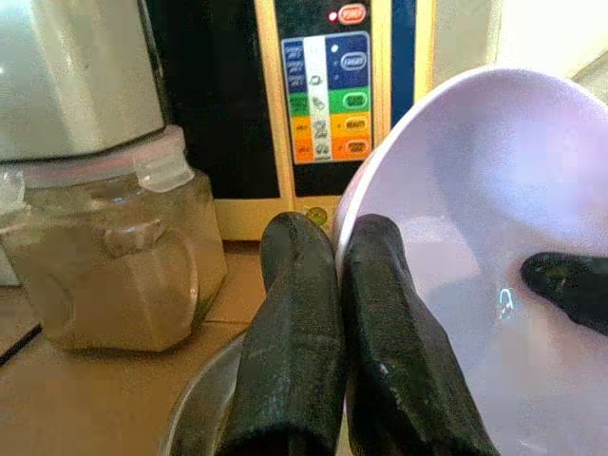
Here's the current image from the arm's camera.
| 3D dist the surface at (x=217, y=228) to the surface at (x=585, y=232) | 239 mm |
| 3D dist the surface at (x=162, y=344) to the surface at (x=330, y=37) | 251 mm |
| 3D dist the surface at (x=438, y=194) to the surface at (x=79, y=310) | 234 mm |
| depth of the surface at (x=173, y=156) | 246 mm |
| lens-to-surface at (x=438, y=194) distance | 150 mm |
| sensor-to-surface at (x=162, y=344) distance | 257 mm |
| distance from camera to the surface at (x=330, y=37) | 285 mm |
